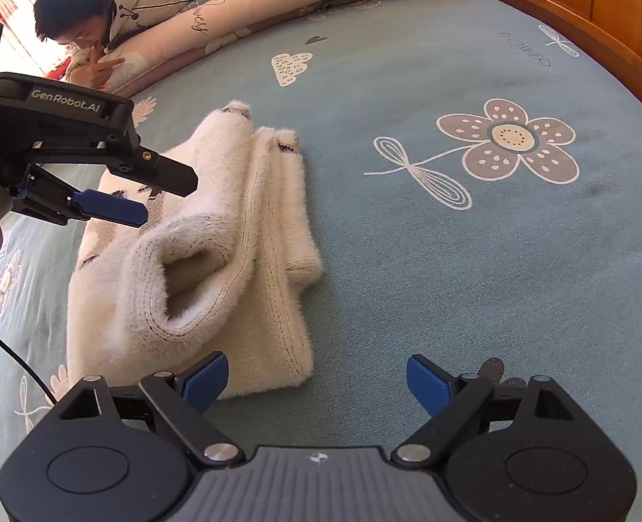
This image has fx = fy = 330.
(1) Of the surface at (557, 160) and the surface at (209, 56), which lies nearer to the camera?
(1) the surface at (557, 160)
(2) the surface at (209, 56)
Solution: 1
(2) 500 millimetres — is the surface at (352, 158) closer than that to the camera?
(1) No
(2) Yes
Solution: 2
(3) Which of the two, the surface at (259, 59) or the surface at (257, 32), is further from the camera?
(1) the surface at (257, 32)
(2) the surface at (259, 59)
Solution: 1
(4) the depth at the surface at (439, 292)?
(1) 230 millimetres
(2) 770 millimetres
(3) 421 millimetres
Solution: 1
